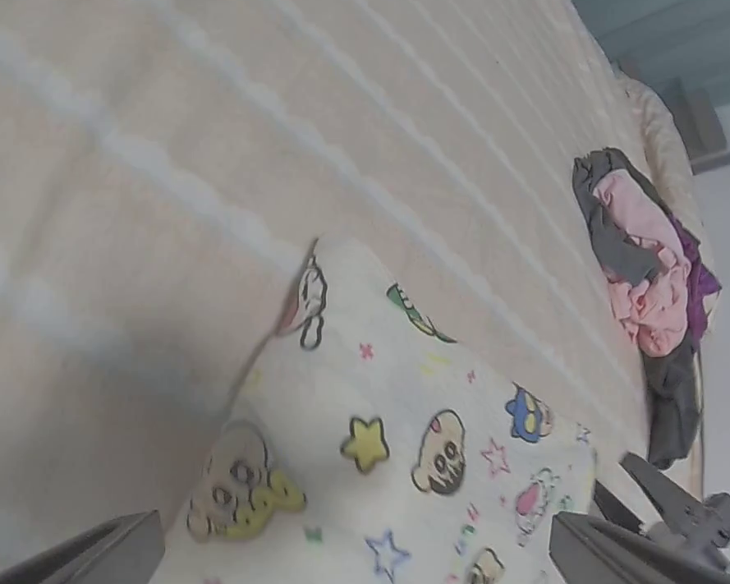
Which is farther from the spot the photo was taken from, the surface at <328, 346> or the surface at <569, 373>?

the surface at <569, 373>

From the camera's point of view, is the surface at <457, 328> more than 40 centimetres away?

no

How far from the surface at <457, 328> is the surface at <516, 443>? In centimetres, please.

8.8 centimetres

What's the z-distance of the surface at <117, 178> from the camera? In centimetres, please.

16.1 centimetres

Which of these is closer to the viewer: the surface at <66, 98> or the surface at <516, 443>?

the surface at <66, 98>

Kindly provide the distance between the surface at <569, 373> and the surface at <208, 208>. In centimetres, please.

38.0 centimetres

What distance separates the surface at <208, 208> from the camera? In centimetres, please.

18.7 centimetres

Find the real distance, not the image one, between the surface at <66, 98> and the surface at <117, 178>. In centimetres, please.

4.3 centimetres

